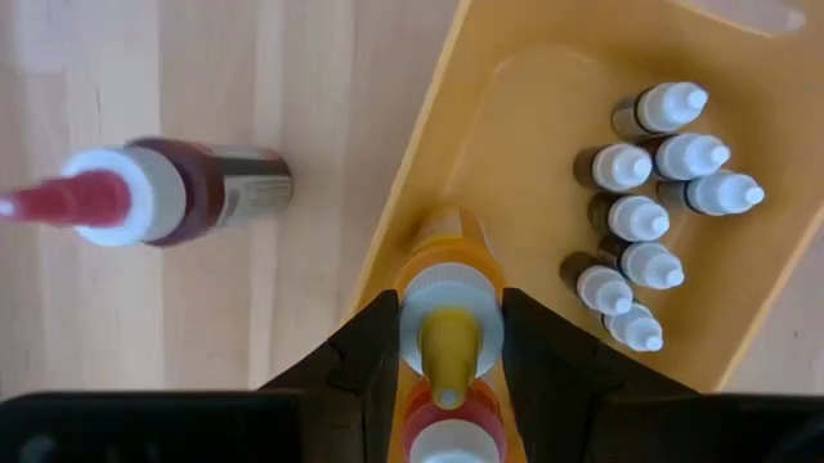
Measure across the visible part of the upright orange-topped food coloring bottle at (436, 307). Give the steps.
True span: about 2.2 cm
Edges: (402, 307), (498, 307)
Apparent span = 498 - 402 = 96 px
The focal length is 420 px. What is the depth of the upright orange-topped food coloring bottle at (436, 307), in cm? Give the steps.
Depth = focal length * true span / apparent span = 420 * 2.2 / 96 = 9.6 cm
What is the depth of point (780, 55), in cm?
13.6
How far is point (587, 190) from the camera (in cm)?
19.2
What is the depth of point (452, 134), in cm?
17.1
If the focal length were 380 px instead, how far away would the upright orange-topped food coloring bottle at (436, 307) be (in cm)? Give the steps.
Depth = focal length * true span / apparent span = 380 * 2.2 / 96 = 8.7 cm
